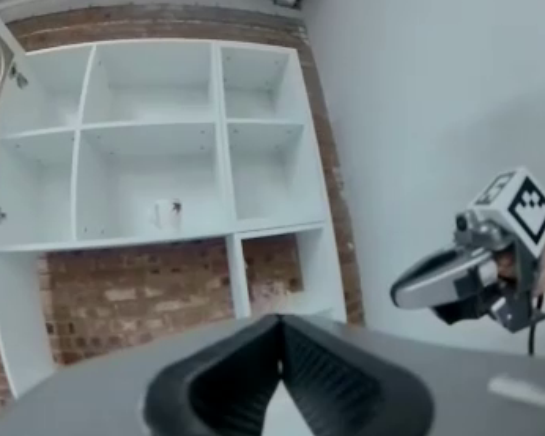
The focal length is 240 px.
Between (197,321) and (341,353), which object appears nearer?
(341,353)

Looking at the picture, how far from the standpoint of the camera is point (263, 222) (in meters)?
0.663

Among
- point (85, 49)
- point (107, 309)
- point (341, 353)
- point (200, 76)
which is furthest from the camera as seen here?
point (200, 76)

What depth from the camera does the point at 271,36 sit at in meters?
1.145

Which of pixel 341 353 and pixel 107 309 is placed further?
pixel 107 309

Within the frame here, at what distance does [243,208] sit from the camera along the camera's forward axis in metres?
0.900

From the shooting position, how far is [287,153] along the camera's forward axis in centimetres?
91.3

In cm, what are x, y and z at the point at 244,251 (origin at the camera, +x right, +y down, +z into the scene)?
(-11.1, 13.5, 95.3)

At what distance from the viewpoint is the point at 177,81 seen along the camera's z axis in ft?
2.765

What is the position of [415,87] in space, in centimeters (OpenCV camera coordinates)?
(50.4, -45.1, 69.0)

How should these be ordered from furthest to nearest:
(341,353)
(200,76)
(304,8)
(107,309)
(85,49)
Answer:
(304,8) → (200,76) → (107,309) → (85,49) → (341,353)

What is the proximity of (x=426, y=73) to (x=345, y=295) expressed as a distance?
97.3cm

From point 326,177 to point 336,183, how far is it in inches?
2.37

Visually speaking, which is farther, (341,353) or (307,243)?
(307,243)

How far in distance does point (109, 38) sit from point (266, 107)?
903mm

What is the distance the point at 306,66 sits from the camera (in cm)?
118.8

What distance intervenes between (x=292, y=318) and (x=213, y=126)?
67.8cm

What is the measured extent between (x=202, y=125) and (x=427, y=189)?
2.514 ft

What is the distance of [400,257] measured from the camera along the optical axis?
0.876m

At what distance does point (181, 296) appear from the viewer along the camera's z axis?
0.852 metres

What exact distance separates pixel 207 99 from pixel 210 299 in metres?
0.815

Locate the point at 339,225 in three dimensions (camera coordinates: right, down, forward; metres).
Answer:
(0.321, 0.040, 1.119)

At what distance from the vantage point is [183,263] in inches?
34.20
